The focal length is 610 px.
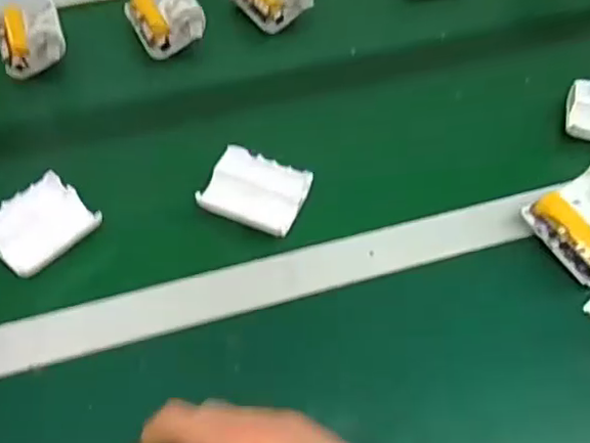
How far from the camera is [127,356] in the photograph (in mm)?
409

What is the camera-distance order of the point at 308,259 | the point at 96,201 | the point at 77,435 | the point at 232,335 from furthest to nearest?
the point at 96,201 → the point at 308,259 → the point at 232,335 → the point at 77,435

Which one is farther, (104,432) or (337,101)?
(337,101)

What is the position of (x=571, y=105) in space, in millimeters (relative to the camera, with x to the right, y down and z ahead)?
(248, -103, 623)

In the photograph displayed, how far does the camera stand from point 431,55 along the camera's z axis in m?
0.68

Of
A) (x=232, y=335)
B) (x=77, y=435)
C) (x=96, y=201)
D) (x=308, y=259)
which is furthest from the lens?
(x=96, y=201)

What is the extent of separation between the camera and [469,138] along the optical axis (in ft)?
2.15

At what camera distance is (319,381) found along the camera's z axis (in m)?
0.44

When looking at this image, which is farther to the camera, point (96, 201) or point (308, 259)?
point (96, 201)

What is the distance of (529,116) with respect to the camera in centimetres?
63.2

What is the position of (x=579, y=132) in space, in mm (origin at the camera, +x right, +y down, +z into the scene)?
(249, -77, 606)

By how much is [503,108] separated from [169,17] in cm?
34.2

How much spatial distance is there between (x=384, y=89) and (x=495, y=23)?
0.14 m

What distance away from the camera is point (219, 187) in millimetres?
509

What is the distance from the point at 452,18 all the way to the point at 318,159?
0.675ft

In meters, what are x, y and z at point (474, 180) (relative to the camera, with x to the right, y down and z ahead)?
(0.175, -0.038, 0.657)

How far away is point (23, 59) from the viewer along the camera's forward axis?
58.7 cm

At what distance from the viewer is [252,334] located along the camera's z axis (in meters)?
0.44

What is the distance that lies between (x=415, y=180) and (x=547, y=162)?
4.93 inches

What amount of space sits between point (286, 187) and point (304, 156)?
20.0cm

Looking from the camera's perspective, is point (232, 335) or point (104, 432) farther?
point (232, 335)

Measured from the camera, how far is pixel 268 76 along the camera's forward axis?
0.69 meters

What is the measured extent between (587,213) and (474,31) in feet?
0.89
